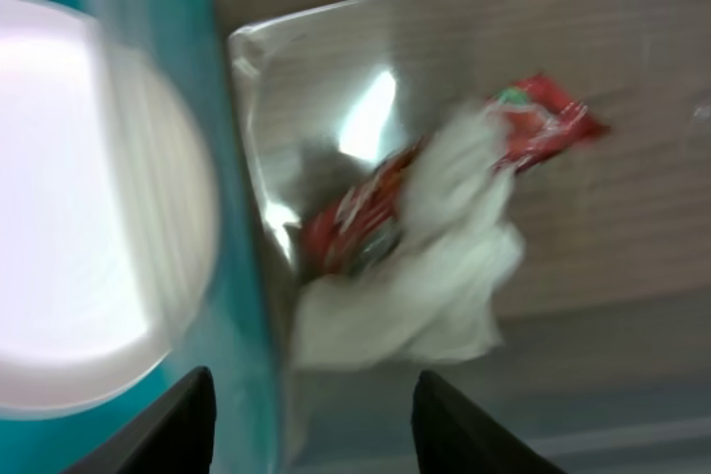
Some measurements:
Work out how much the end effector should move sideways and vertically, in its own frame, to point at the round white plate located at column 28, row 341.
Left 5.8 inches, then down 2.7 inches.

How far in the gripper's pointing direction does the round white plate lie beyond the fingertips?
About 4.0 inches.

